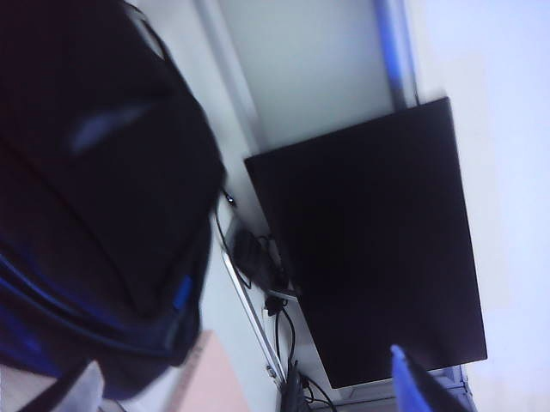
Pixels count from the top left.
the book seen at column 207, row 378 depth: 46.6 cm
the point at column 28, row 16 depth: 25.1 cm
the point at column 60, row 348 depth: 23.3 cm
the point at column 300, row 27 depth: 62.0 cm
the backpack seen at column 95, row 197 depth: 27.6 cm
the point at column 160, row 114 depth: 37.3 cm
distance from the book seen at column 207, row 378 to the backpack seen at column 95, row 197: 28.6 cm
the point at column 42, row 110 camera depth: 24.8 cm
